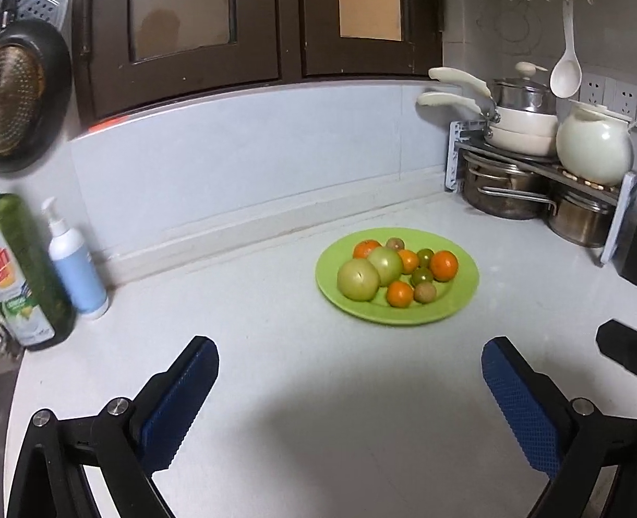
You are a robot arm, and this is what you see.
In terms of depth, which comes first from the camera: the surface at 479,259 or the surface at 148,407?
surface at 148,407
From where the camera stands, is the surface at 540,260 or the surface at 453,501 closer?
surface at 453,501
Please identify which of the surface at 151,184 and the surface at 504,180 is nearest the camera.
surface at 151,184
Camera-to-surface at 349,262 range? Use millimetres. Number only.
378
